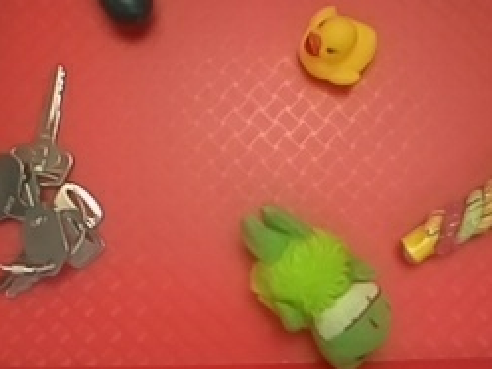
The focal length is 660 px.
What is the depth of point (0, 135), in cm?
29.0
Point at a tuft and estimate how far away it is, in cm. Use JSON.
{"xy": [316, 278], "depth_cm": 25.3}
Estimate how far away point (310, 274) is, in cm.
25.3
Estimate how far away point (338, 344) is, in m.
0.255
